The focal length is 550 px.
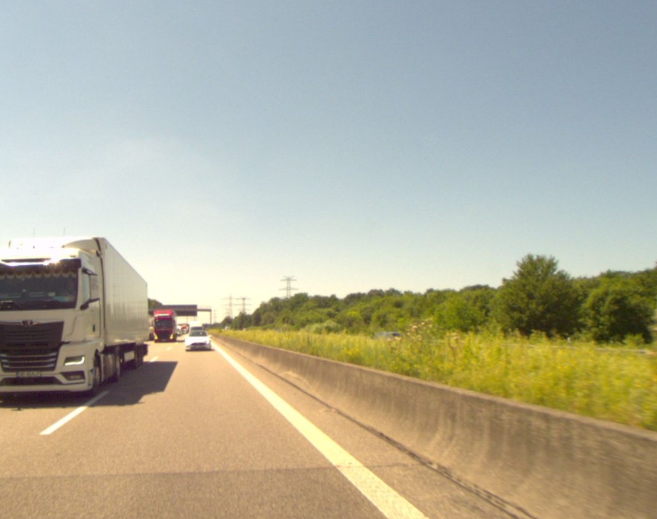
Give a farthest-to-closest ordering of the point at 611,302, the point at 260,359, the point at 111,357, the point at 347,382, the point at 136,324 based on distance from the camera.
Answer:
the point at 611,302
the point at 260,359
the point at 136,324
the point at 111,357
the point at 347,382

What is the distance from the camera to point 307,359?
531 inches

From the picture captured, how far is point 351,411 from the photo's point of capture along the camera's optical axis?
29.7ft

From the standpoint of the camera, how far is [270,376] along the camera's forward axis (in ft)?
54.3

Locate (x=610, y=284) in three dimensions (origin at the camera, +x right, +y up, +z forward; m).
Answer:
(35.72, -3.99, 84.64)

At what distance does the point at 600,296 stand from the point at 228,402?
81.6 m

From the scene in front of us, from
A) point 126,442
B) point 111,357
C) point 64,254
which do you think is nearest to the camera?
point 126,442

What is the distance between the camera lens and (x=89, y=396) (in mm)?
11859

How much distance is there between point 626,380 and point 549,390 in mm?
990

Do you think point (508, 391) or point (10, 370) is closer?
point (508, 391)

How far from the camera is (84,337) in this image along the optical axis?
1113 centimetres

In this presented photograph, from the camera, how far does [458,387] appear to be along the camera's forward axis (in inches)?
268

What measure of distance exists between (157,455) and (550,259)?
246 ft

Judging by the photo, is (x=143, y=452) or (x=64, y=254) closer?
(x=143, y=452)

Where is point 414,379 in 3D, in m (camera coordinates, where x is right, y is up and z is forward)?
(1.09, -1.65, 7.87)

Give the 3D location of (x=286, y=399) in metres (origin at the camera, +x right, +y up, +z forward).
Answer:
(-0.92, -2.97, 11.58)

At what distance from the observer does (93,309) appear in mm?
12107

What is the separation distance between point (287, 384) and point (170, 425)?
588cm

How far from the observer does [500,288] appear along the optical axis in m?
84.2

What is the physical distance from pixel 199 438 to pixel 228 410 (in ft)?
7.59

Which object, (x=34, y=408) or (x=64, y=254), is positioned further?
(x=64, y=254)

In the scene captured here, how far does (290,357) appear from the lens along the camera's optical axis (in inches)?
631

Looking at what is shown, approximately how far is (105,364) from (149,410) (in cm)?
380
